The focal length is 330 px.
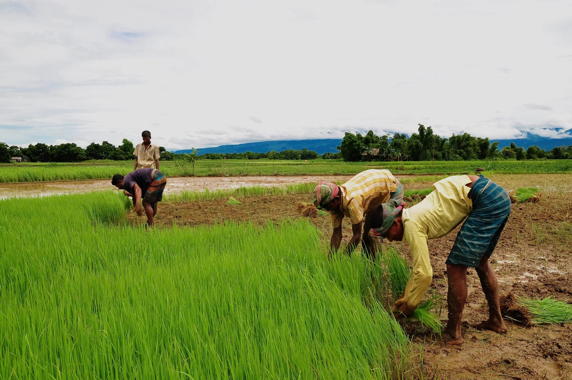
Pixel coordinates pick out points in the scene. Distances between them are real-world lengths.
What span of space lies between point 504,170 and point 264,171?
1520 centimetres

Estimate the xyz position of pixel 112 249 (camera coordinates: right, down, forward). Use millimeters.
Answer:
(-1793, 611, 3434)

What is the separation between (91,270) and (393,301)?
8.59 feet

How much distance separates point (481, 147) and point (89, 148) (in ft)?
193

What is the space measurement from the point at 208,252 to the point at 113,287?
1032mm

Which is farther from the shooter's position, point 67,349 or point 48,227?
point 48,227

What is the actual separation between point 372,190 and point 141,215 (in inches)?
150

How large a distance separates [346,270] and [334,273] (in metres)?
0.11

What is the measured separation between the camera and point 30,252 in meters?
3.19

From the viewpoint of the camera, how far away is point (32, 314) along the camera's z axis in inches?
76.8

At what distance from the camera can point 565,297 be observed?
9.53 ft

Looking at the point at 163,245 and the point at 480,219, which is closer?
the point at 480,219

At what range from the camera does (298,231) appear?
3770mm

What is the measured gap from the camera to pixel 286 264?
2.79 m

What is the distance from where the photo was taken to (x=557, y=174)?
1722cm

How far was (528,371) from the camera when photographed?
6.36 ft

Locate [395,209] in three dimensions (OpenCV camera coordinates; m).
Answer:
(0.74, 0.13, 2.26)

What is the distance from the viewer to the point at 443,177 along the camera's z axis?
14.5 metres

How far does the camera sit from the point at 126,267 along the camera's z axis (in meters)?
2.79

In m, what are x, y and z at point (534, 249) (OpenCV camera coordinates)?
(3.22, 0.78, 4.29)

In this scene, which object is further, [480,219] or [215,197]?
[215,197]

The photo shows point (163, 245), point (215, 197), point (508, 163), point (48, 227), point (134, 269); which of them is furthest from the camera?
point (508, 163)

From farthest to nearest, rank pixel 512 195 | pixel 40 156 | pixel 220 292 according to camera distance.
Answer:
1. pixel 40 156
2. pixel 512 195
3. pixel 220 292
